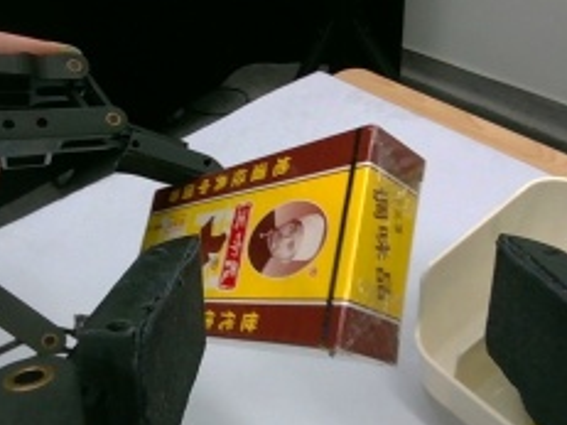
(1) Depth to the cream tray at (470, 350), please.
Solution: About 28.4 cm from the camera.
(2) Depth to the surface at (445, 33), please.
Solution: About 168.7 cm from the camera.
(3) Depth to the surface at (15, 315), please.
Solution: About 16.7 cm from the camera.
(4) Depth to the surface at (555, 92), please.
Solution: About 149.9 cm from the camera.
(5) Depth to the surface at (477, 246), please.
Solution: About 31.4 cm from the camera.
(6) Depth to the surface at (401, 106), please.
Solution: About 61.6 cm from the camera.
